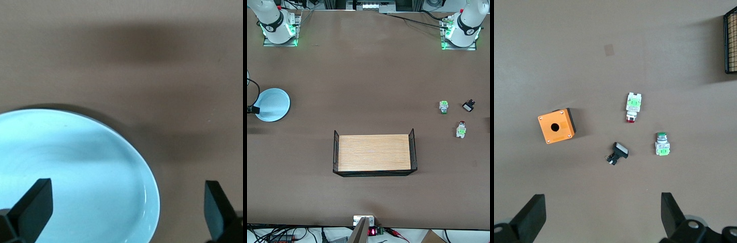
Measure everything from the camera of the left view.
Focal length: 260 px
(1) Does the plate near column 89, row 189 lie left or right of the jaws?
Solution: Left
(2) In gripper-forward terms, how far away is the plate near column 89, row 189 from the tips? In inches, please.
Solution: Roughly 2.6 in
